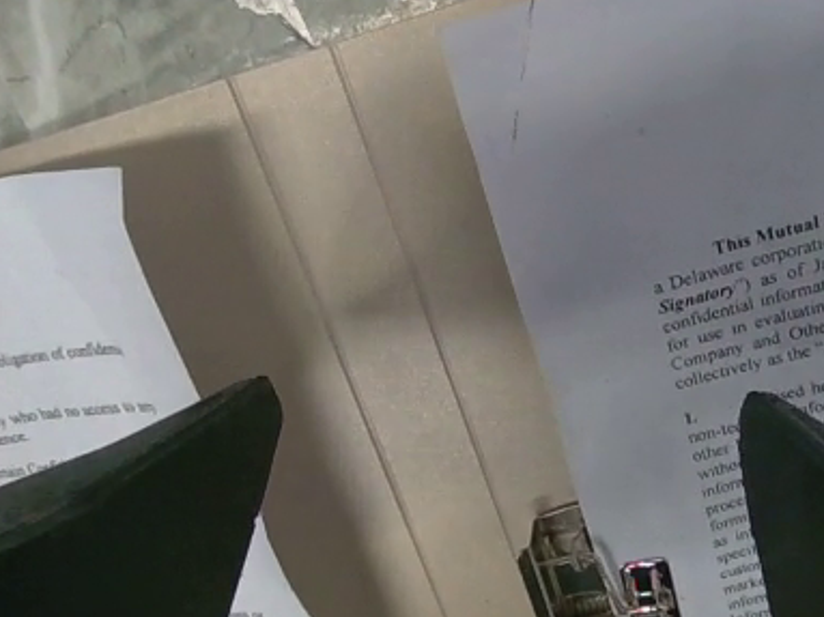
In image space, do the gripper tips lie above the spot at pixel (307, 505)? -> yes
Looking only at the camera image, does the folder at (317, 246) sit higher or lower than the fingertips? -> higher
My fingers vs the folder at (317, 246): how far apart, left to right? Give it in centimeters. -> left: 3.7 cm
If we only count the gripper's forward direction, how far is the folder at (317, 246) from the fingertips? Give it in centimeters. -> 3.2 cm
